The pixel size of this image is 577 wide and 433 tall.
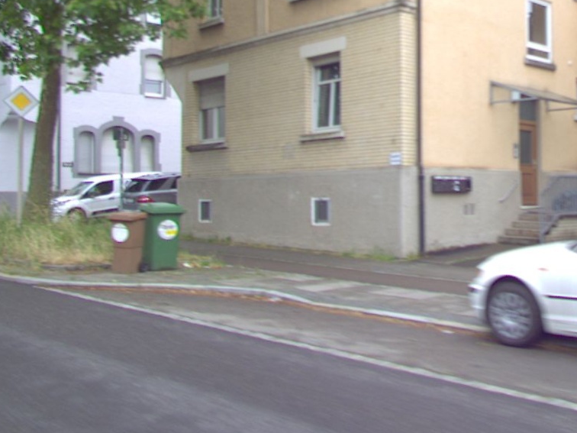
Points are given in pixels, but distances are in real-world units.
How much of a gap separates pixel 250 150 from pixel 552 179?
7703 mm

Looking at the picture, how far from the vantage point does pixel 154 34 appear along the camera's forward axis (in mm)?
13834

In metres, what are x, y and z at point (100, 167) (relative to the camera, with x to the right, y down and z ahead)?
(-7.87, -2.12, 35.36)

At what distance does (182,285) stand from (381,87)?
6714 millimetres

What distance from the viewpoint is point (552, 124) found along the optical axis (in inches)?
740

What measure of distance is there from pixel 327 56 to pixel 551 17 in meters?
6.19

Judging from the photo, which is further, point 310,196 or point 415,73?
point 310,196

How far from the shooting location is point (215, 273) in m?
12.9

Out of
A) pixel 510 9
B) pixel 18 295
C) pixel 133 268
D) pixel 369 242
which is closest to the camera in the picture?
pixel 18 295

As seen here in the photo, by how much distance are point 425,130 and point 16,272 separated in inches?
315

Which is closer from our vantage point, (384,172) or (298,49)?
(384,172)

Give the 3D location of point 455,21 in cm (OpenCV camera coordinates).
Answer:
(367, -422, 1645)

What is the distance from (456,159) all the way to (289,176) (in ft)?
13.5

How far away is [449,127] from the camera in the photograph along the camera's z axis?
16.4 m

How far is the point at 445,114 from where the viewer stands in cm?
1627

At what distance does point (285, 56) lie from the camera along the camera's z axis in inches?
735

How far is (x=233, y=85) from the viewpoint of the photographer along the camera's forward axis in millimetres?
20475

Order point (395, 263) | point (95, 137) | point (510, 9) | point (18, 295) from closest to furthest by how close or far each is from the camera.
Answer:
point (18, 295) → point (395, 263) → point (510, 9) → point (95, 137)

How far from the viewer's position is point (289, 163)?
18542 mm

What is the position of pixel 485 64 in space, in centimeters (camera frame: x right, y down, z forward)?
(453, -343, 1713)

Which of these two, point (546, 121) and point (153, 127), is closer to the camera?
point (546, 121)

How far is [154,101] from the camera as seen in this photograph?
36697 millimetres

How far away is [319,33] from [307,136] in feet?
7.63
